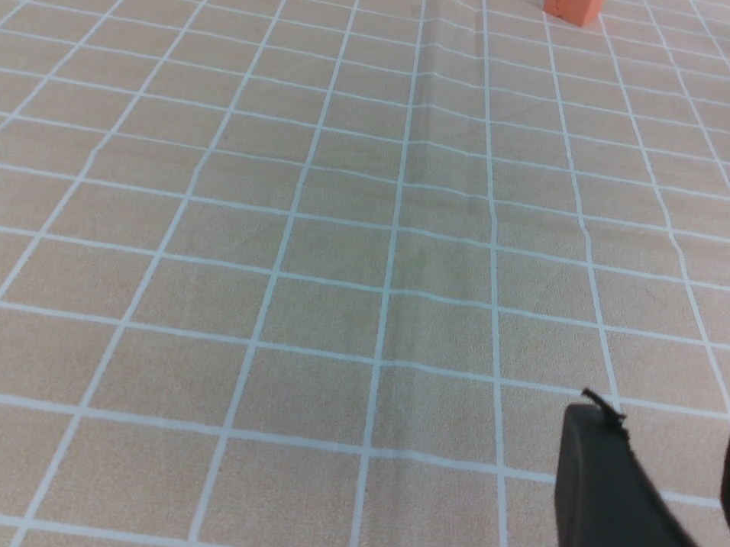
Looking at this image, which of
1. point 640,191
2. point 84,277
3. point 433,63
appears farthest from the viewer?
point 433,63

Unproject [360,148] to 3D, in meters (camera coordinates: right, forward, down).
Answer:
(-0.003, 0.378, -0.068)

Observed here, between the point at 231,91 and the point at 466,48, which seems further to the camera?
the point at 466,48

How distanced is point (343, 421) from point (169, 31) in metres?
0.302

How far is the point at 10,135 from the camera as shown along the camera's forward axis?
0.335 m

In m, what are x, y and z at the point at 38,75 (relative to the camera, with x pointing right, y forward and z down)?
(-0.172, 0.378, -0.104)

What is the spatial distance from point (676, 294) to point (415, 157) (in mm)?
154

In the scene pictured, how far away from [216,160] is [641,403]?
8.93 inches

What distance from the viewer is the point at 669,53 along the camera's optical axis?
1.828ft

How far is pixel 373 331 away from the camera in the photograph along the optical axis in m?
0.279

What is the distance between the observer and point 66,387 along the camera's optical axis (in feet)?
0.783

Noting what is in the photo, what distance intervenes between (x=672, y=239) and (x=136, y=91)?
29.9cm

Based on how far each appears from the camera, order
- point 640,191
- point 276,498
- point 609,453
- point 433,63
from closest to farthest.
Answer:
1. point 609,453
2. point 276,498
3. point 640,191
4. point 433,63

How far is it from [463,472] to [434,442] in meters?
0.014

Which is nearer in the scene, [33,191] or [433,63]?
[33,191]

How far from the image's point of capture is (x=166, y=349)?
25.7 cm

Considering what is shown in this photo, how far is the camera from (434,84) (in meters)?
0.449

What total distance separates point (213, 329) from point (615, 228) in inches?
8.57

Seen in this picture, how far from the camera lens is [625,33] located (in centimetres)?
57.2

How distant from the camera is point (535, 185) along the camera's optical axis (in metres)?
0.380

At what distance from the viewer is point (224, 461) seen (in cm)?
22.7

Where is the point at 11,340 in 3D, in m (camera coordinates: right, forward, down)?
(-0.123, 0.249, 0.024)

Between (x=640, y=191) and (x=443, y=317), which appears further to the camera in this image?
(x=640, y=191)
